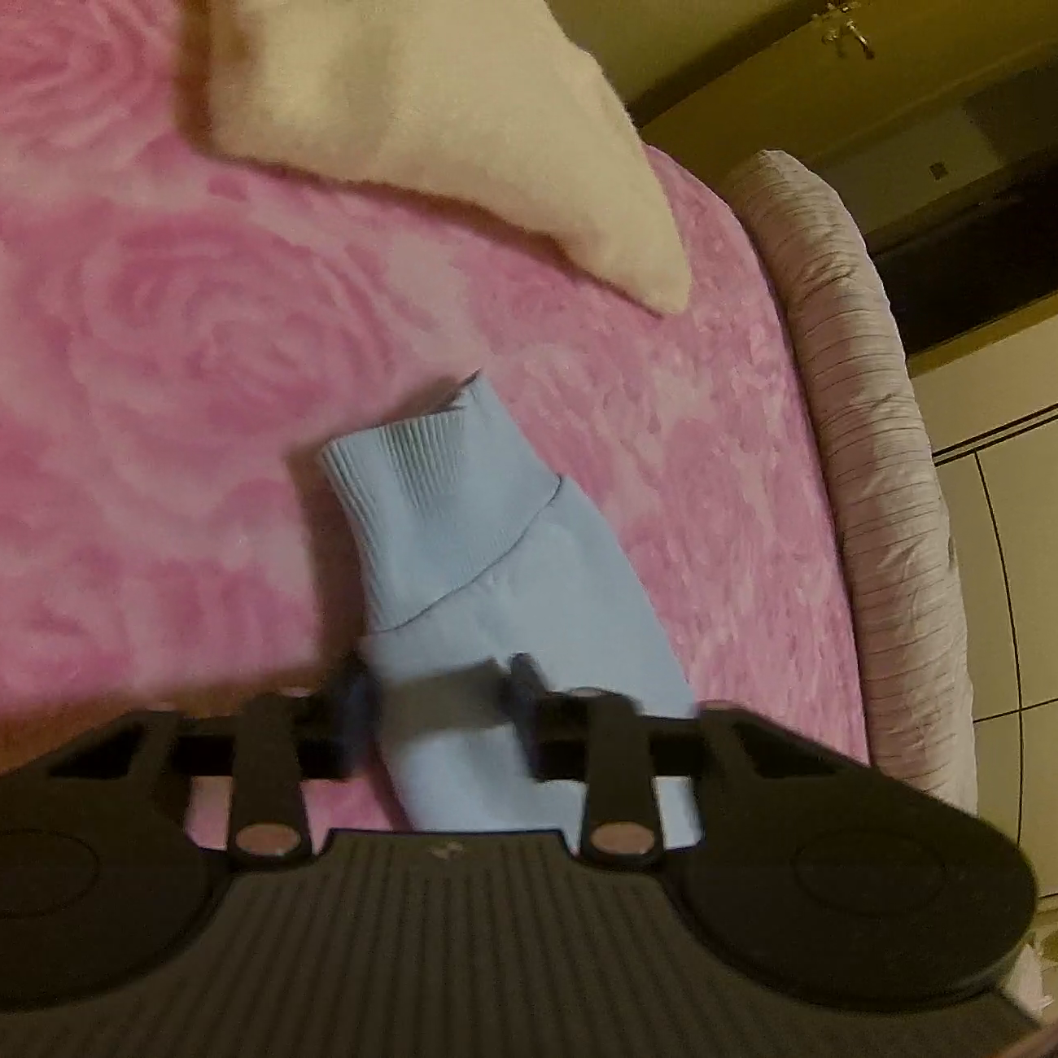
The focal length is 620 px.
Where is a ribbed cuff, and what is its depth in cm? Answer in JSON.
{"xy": [439, 494], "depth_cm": 17.8}
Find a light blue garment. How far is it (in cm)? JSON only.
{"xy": [488, 560], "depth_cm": 18.5}
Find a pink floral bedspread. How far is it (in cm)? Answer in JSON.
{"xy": [90, 347], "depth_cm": 13.3}
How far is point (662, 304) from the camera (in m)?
0.35
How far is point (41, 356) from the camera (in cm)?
12.3
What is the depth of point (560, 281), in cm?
30.1
